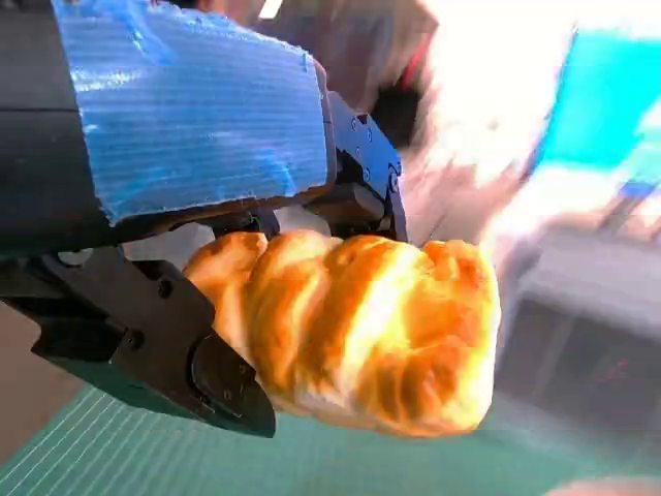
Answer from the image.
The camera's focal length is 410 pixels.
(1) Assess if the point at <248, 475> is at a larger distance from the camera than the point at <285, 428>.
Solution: no
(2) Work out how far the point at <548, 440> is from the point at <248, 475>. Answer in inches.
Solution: 9.8 inches
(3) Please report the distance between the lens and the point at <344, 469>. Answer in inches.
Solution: 11.3 inches
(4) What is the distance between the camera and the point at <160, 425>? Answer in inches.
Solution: 11.5 inches
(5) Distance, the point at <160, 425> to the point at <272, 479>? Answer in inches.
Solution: 3.6 inches
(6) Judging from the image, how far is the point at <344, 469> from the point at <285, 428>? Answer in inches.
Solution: 2.2 inches
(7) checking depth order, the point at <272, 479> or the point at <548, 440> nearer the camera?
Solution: the point at <272, 479>
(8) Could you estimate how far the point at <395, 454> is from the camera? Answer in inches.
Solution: 12.1 inches
